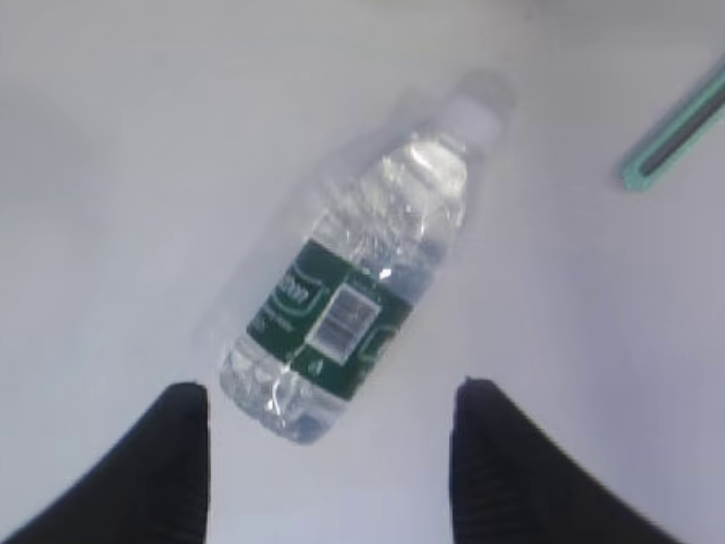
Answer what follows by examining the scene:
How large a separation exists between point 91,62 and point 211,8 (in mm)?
70

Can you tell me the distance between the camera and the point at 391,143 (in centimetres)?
40.7

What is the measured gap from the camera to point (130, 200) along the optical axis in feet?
1.35

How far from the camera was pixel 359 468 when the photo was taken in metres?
0.41

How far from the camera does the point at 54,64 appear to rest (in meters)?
0.42

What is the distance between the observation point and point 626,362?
15.77 inches

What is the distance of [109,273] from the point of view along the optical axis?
0.41 m

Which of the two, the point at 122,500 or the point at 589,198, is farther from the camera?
the point at 589,198

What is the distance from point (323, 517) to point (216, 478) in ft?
0.19

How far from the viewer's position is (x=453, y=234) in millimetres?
373

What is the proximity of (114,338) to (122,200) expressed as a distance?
7.2cm

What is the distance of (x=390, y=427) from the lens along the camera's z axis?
1.328 feet

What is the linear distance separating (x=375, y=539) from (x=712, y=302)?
20.0 cm

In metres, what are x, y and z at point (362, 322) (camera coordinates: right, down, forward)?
(0.000, 0.022, 0.350)

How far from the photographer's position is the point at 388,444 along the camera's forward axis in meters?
0.41

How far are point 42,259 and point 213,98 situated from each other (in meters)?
0.12

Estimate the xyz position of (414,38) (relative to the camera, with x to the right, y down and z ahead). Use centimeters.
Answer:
(2.7, -12.0, 40.8)

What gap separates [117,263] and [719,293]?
0.984 feet

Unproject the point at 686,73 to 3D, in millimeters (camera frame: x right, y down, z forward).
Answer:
(160, -98, 402)

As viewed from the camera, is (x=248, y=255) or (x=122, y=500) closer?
(x=122, y=500)

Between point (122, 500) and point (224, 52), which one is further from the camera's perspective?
point (224, 52)
